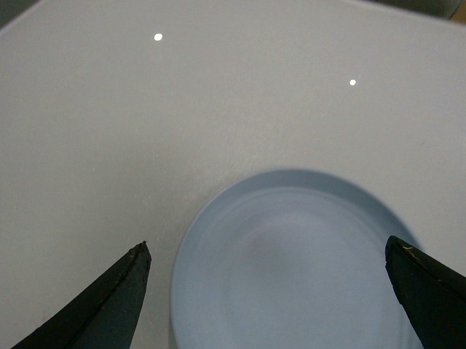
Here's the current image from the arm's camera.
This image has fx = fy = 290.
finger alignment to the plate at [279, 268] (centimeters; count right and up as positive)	2.9, -11.3
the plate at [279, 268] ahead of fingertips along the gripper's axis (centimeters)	9.1
